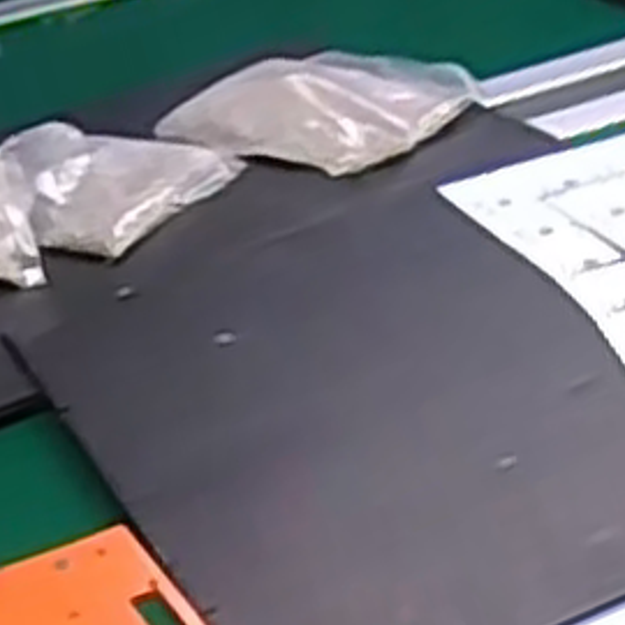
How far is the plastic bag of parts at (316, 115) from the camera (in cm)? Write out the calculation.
Edge pixels: (155, 134), (478, 91)
True size: about 22.6 cm
Size in the image = sqrt((478 - 155)^2 + (134 - 91)^2) = 326 px
Focal length: about 1510 px
Depth = focal length * true size / size in the image = 1510 * 22.6 / 326 = 104.7 cm
